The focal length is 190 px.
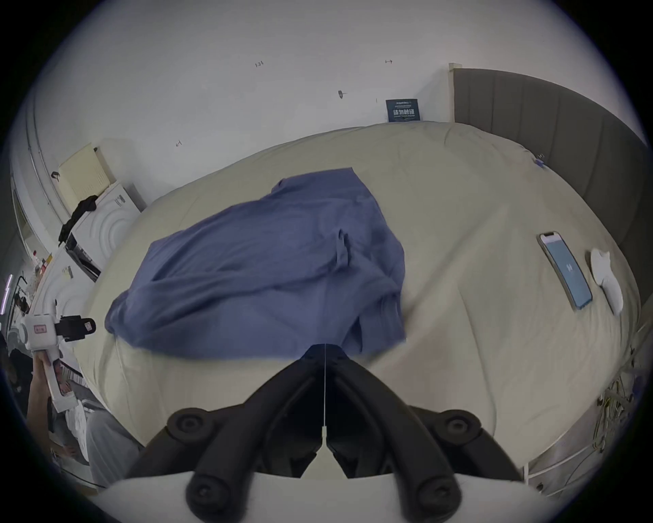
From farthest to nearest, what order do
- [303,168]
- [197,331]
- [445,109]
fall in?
[445,109] → [303,168] → [197,331]

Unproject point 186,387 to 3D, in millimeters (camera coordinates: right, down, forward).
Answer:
(-182, 162, 171)

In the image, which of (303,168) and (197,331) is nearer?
(197,331)

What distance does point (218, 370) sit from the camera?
0.184 m

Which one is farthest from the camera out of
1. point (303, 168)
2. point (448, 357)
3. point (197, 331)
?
point (303, 168)

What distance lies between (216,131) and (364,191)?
1.020 meters

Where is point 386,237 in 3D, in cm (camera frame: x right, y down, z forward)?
(7.8, -3.2, 24.5)

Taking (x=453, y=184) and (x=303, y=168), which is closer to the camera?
(x=453, y=184)

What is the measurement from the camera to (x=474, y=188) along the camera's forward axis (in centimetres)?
28.4

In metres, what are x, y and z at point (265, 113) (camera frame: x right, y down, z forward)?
(-0.311, -0.760, 0.766)

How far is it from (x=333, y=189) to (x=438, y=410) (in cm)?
35.2

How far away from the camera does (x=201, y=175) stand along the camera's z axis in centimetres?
97.9

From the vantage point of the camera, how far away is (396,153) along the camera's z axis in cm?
43.9

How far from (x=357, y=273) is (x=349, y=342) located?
3.12 inches

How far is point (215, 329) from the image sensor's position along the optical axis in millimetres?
218

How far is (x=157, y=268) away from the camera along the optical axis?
0.341m

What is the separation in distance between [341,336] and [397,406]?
0.429ft

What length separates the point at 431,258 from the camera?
0.727 ft

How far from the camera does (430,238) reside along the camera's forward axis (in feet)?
0.791

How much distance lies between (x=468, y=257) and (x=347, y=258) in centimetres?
15.9

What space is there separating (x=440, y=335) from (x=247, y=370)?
207 mm

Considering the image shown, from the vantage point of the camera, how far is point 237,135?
2.735 ft

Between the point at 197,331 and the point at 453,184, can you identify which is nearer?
the point at 197,331
